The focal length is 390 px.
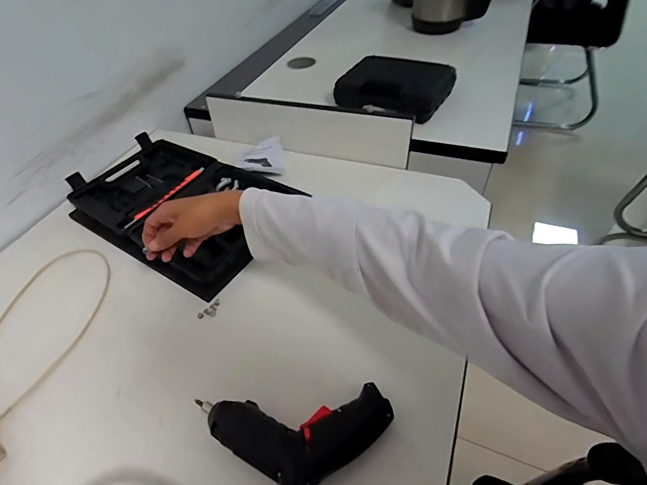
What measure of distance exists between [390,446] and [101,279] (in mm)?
428

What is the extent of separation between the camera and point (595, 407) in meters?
0.287

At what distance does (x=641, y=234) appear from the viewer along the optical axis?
5.102 ft

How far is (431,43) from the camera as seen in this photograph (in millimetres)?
1183

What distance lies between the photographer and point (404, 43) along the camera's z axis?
1221 millimetres

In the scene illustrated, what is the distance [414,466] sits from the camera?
1.222 feet

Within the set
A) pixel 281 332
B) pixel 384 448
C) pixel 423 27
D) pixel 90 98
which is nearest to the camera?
pixel 384 448

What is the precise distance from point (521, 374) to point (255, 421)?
23.1 cm

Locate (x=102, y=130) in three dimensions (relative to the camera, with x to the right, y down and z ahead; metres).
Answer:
(-0.450, -0.229, 0.748)

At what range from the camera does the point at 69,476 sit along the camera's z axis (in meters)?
0.365

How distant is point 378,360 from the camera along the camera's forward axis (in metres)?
0.432

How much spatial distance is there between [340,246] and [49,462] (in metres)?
0.373

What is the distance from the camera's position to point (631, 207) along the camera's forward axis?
4.824 feet

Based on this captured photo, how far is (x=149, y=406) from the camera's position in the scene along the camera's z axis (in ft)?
1.375

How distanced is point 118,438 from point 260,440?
16.9 centimetres

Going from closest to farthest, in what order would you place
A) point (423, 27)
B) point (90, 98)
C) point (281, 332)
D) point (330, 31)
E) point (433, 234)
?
1. point (433, 234)
2. point (281, 332)
3. point (90, 98)
4. point (423, 27)
5. point (330, 31)

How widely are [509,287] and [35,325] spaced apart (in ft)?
1.747

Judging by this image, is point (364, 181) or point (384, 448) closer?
point (384, 448)

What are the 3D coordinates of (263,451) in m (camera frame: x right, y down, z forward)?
(-0.055, 0.187, 0.344)

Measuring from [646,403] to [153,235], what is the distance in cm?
47.0

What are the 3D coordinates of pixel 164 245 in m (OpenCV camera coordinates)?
(-0.194, 0.004, 0.456)

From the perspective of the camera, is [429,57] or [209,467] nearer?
[209,467]

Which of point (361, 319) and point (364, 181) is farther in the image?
point (364, 181)
